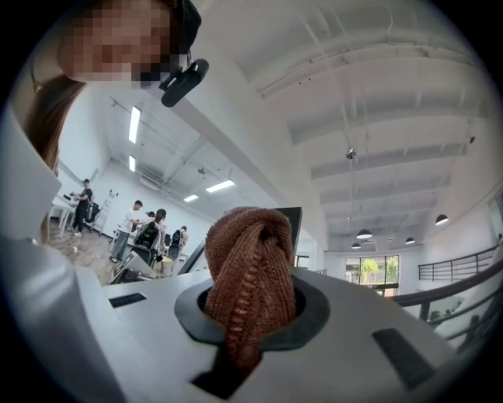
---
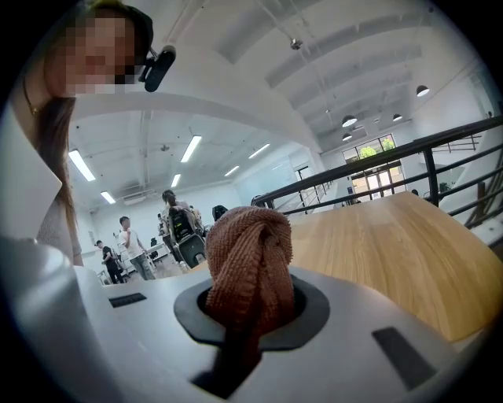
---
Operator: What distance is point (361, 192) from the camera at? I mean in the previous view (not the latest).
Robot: 335 centimetres from the camera.
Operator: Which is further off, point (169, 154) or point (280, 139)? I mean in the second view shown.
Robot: Point (280, 139), it's more distant.
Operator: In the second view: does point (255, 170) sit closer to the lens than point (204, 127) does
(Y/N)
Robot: N
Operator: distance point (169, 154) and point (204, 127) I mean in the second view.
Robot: Close to 172 centimetres.
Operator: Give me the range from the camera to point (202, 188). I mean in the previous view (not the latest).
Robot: 537 centimetres or so.
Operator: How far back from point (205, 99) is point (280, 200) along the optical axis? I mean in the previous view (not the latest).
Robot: Close to 118 centimetres.
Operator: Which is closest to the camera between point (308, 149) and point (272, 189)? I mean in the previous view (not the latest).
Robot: It looks like point (272, 189) is nearer.
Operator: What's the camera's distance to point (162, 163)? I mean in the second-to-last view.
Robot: It's roughly 403 centimetres from the lens.
